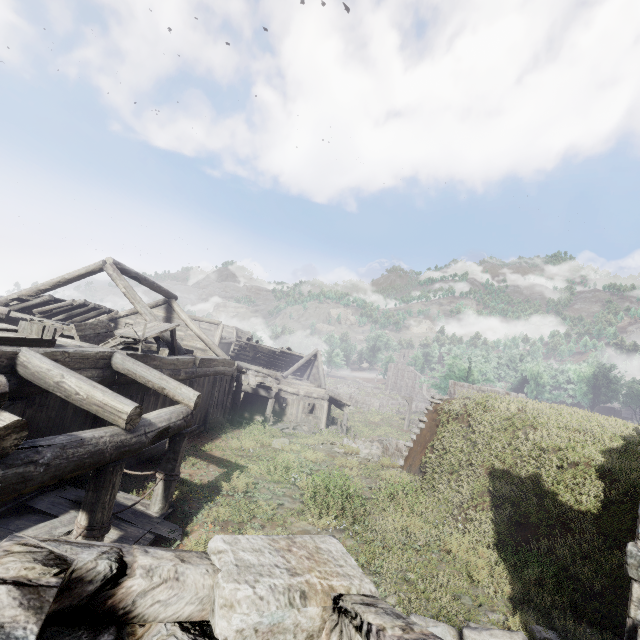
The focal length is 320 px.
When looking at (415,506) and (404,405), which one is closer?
(415,506)

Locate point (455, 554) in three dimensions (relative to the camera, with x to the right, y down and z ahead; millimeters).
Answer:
(2865, 4958, 6766)

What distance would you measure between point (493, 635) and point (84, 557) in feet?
19.7

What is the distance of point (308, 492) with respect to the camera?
8594mm

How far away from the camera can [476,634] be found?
4500 millimetres

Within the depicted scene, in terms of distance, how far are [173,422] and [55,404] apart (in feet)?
7.63

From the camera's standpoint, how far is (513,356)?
7606cm

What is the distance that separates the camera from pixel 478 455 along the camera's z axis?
9.50 meters

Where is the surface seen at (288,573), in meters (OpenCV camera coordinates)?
(-0.12, 0.99, 1.25)

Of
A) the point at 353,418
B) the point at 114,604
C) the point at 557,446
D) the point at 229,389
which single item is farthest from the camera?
the point at 353,418

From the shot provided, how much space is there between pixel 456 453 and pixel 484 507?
197 centimetres

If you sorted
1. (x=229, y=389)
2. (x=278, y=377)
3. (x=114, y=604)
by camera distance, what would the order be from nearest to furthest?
(x=114, y=604)
(x=229, y=389)
(x=278, y=377)

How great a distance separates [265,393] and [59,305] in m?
12.8

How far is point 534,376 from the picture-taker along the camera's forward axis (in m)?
48.7

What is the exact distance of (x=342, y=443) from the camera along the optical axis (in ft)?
48.9

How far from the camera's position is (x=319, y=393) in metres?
26.1

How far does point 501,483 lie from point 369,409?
36117 millimetres

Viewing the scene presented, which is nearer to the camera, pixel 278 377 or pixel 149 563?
pixel 149 563

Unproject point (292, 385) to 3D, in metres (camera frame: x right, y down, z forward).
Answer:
(-2.20, 5.23, 25.56)

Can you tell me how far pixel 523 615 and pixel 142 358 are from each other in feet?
32.9

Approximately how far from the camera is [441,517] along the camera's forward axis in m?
8.59

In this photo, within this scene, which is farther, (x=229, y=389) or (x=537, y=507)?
(x=229, y=389)

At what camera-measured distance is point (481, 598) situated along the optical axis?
5.60m
